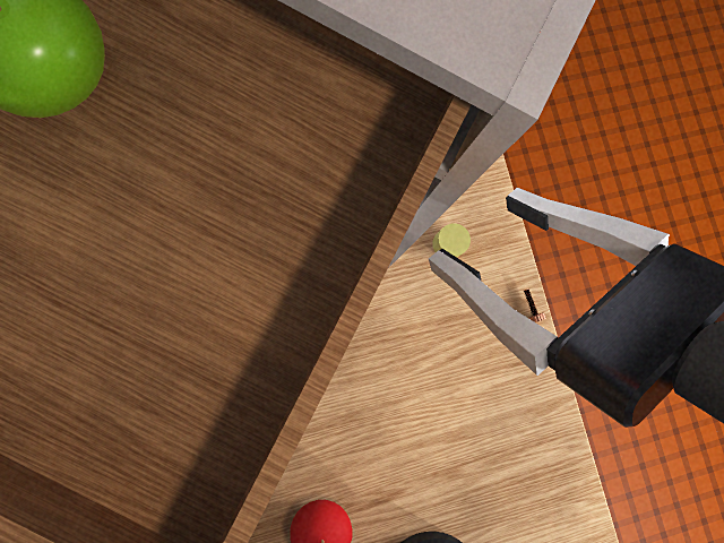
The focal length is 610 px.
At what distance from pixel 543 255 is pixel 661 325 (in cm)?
126.1

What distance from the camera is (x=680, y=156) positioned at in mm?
1596

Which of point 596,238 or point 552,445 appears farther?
point 552,445

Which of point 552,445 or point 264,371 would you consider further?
point 552,445

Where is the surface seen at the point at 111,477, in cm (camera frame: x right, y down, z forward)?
(-11.2, 9.3, 27.5)

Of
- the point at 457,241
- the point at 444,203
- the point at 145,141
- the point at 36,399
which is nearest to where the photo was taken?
the point at 36,399

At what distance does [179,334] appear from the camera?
0.287 meters

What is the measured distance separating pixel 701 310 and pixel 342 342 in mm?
179

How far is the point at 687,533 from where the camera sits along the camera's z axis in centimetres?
145.4

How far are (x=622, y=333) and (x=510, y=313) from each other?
58mm

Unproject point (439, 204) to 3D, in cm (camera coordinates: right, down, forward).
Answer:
(4.6, -4.0, 36.4)

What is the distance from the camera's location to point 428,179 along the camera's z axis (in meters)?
0.253

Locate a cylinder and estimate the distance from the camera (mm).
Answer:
(451, 239), 662 mm

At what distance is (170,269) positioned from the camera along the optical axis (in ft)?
0.956

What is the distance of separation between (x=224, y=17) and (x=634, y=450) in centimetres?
147.4

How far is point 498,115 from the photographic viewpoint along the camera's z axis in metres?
0.241

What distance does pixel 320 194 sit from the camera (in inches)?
11.99

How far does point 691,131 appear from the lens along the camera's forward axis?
1.610 m
